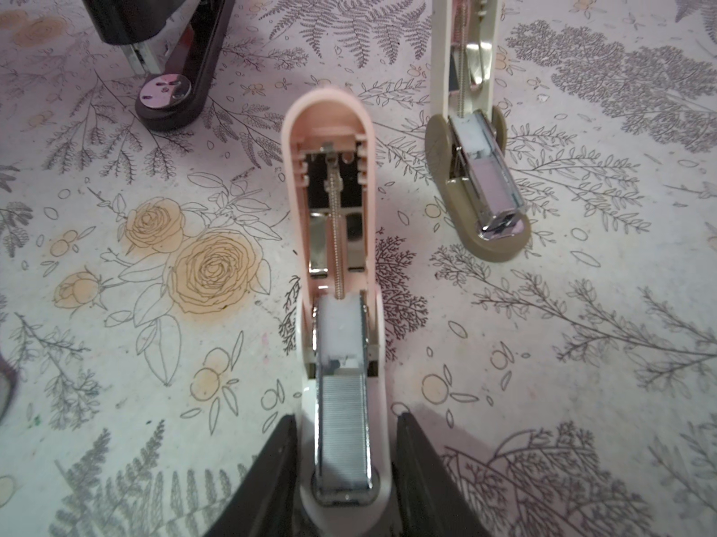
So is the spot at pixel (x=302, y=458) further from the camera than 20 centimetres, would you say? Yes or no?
no

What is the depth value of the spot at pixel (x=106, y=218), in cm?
13.9 centimetres

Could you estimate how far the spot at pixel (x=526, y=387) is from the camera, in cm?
10.8 centimetres

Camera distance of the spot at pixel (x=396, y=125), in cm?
16.6 centimetres

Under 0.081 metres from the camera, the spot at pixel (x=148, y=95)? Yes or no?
no

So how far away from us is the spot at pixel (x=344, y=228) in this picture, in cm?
8.6 centimetres

